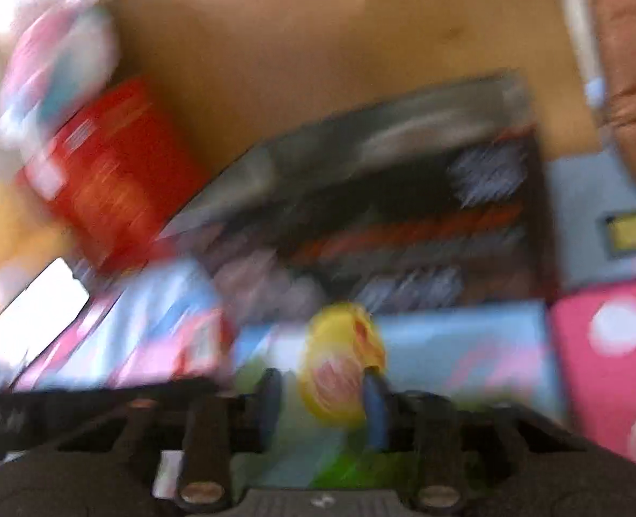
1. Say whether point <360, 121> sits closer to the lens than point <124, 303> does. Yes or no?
Yes
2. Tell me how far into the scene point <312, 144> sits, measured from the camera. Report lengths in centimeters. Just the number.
28.4
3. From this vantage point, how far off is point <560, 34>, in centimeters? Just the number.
24.5
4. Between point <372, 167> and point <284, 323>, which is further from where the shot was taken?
point <284, 323>
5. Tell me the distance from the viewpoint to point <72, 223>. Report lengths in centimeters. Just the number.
43.3
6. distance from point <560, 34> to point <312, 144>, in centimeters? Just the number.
22.9
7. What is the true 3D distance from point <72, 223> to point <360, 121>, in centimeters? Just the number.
38.0
